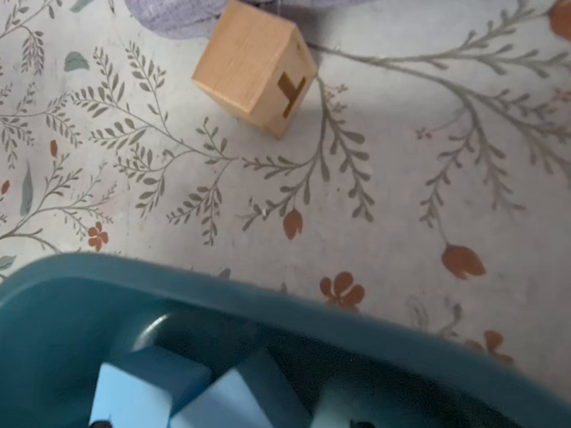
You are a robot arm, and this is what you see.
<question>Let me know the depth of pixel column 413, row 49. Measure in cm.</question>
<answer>13.6 cm</answer>
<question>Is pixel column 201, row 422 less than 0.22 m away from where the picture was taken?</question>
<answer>yes</answer>
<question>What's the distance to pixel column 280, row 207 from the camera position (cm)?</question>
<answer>14.6 cm</answer>
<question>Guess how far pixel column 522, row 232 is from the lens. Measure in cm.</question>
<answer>11.8 cm</answer>
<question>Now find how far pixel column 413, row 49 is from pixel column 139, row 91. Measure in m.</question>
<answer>0.127 m</answer>
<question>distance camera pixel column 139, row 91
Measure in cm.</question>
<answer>17.9 cm</answer>
